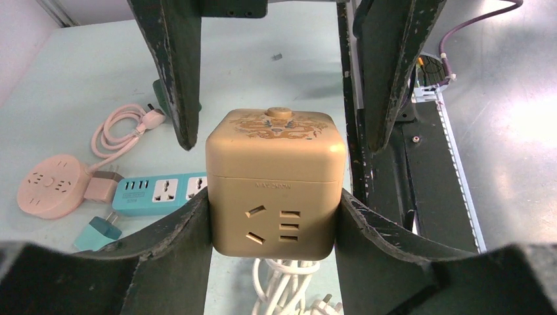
<question>Is the spot at pixel (377, 115) further away from the camera than the spot at pixel (418, 140)? (yes/no)</question>
<answer>No.</answer>
<question>Tell me the distance from the viewpoint to the spot at pixel (128, 141).</question>
<answer>By my estimate, the spot at pixel (128, 141) is 47.2 centimetres from the camera.</answer>
<question>how far the spot at pixel (136, 41) from the spot at pixel (159, 166)</question>
<answer>The real-world distance between the spot at pixel (136, 41) and the spot at pixel (159, 166) is approximately 35.4 centimetres.</answer>
